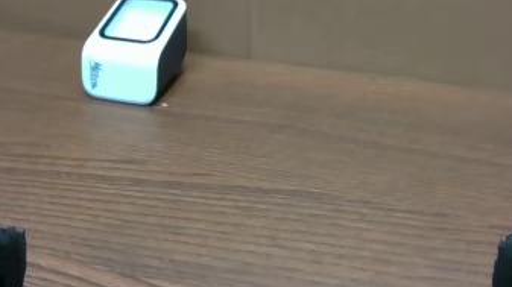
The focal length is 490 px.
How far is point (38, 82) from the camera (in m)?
0.574
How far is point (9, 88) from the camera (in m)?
0.560
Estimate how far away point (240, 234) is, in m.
0.360
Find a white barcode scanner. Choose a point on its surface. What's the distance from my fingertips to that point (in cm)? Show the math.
Where the fingertips would meet: at (260, 256), depth ≈ 9.5 cm
White barcode scanner: at (135, 46), depth ≈ 52.2 cm
Forward = object depth - fingertip depth = 52.2 - 9.5 = 42.7 cm
Right of the fingertips ≈ -13.3 cm
Down from the fingertips ≈ -6.6 cm
Distance = sqrt(forward^2 + right^2 + down^2) = sqrt(42.7^2 + (-13.3)^2 + (-6.6)^2) = 45.2 cm
